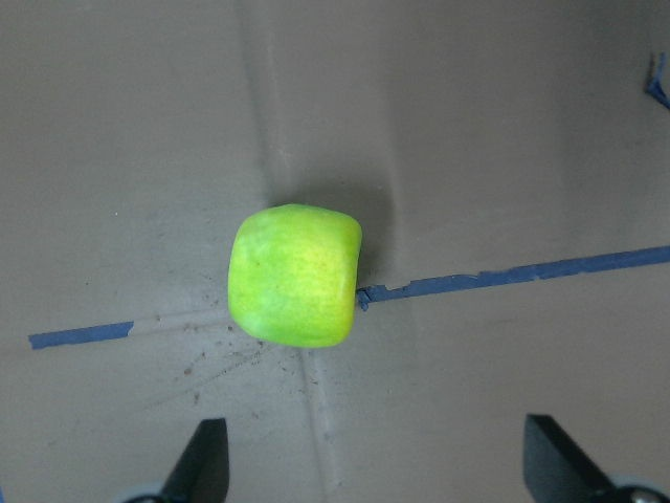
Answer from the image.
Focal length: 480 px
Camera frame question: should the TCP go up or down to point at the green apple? Up.
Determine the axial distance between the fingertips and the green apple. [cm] About 7.9 centimetres.
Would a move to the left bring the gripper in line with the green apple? Yes.
